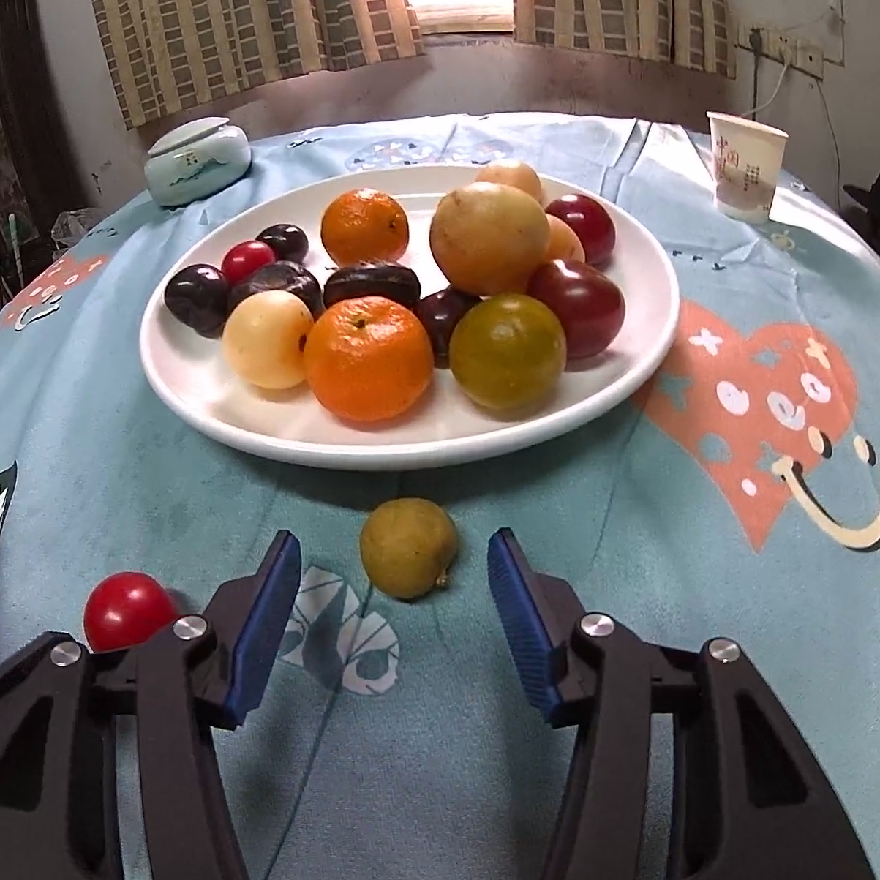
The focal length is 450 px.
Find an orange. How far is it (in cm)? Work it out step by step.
Pixel: (366, 352)
Endpoints: (305, 370), (431, 349)
Span in the image = √((431 − 305)² + (370 − 349)²) = 128 px
Physical span ≈ 4.3 cm
Depth = focal length × physical span ÷ span in the image = 450 × 4.3 ÷ 128 = 15.1 cm
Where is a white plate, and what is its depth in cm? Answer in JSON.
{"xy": [183, 366], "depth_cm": 18.2}
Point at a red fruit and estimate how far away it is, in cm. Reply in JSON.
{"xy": [586, 299], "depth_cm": 14.7}
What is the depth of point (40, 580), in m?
0.141
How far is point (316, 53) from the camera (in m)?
0.675
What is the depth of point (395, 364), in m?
0.145
